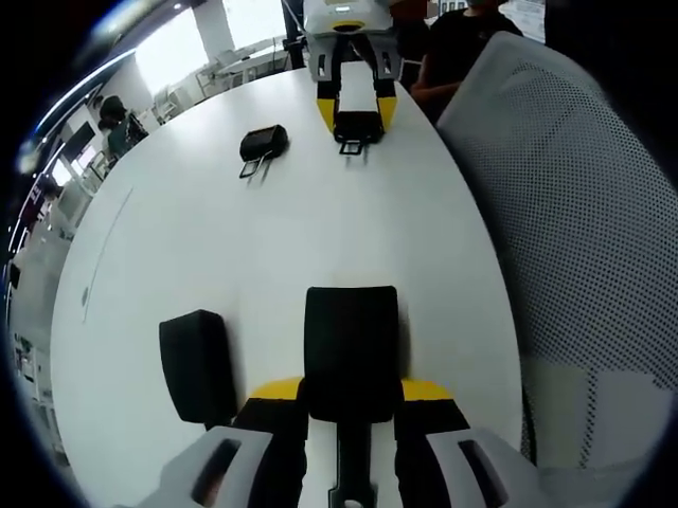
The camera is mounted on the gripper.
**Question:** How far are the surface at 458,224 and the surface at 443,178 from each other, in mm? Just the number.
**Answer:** 57

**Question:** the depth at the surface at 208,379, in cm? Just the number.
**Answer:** 10.6

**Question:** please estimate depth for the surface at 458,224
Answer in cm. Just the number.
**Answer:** 16.6

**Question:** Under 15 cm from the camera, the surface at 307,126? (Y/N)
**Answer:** N

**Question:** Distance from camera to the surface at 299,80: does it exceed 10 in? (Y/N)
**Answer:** Y

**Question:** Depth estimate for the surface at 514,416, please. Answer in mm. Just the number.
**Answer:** 99

